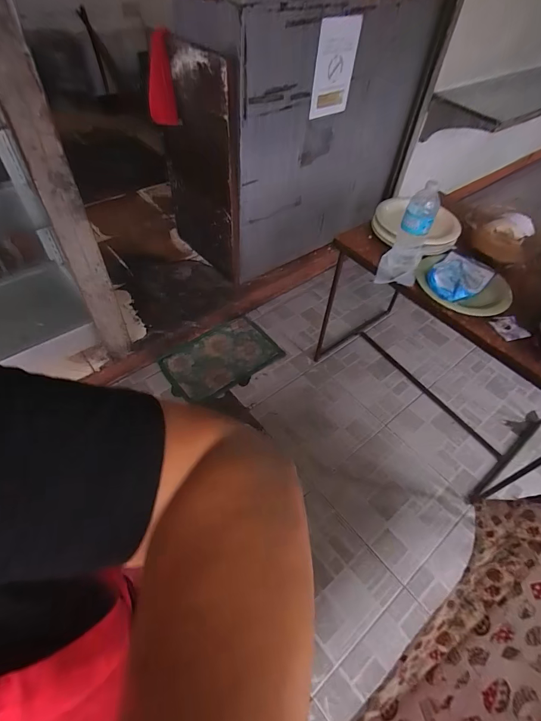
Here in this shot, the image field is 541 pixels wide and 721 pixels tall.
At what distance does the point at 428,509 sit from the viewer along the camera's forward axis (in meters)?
1.26

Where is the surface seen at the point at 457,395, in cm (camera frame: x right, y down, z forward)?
(79.7, 14.9, 156.0)

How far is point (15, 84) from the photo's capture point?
78.1cm

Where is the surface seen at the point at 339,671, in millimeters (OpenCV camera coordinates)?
(186, 840, 986)

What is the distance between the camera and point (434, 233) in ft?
3.68

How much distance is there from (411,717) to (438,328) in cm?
150.1

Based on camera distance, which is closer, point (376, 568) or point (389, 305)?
point (376, 568)

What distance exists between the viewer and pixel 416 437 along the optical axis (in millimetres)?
1433

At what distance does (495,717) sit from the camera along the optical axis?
438mm

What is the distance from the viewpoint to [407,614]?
42.54 inches

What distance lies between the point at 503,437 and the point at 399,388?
0.43 metres

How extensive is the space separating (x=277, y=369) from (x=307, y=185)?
826 mm

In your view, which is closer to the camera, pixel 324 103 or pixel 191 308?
pixel 324 103

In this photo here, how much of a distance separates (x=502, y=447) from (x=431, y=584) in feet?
2.05

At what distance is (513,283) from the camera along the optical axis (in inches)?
45.10

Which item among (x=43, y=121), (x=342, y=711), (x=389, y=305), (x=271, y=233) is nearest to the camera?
(x=43, y=121)

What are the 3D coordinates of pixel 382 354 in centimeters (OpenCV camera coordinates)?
(51.7, -2.6, 169.1)

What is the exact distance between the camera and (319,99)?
1390mm

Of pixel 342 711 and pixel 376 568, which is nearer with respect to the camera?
pixel 342 711

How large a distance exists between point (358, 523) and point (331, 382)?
0.58 m

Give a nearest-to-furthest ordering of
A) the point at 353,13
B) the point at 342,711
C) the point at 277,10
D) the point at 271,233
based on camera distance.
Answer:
the point at 342,711 → the point at 277,10 → the point at 353,13 → the point at 271,233

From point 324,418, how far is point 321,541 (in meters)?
0.46

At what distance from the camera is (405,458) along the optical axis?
1.38 meters
